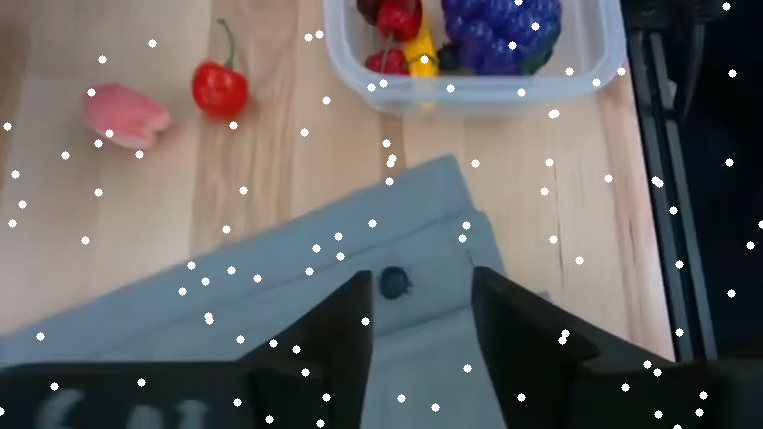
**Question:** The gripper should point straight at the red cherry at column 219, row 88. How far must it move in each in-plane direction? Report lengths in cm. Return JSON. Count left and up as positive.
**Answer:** {"left_cm": 8.7, "up_cm": 5.1}

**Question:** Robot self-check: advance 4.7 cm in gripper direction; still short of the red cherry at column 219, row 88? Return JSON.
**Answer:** {"result": true}

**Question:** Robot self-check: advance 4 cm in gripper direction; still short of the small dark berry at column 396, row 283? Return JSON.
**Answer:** {"result": true}

